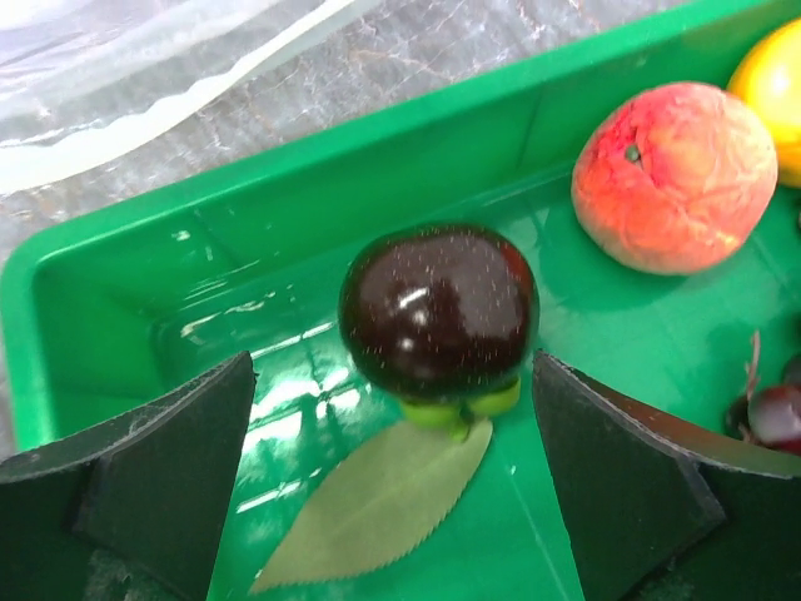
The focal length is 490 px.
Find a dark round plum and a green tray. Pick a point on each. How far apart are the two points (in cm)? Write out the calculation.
Dark round plum: at (441, 299), depth ≈ 14.0 cm
Green tray: at (127, 299), depth ≈ 18.0 cm
Offset across the image ≈ 11.2 cm
Depth offset = 18.0 − 14.0 = 4.0 cm
Distance = √(offset across the image² + depth offset²) = √(11.2² + 4.0²) = 11.9 cm
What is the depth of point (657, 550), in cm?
7.9
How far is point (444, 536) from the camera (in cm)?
17.5
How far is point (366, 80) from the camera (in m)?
0.242
